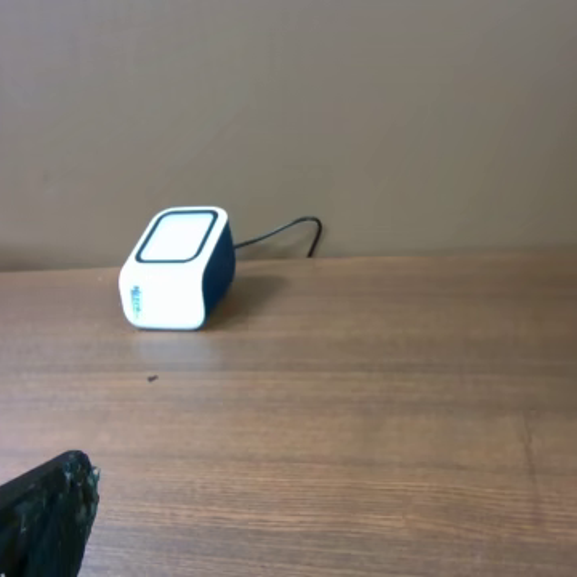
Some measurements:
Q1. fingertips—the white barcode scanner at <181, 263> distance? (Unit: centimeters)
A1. 43.6cm

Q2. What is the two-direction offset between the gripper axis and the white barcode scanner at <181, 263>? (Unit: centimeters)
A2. left by 16.0cm and down by 11.5cm

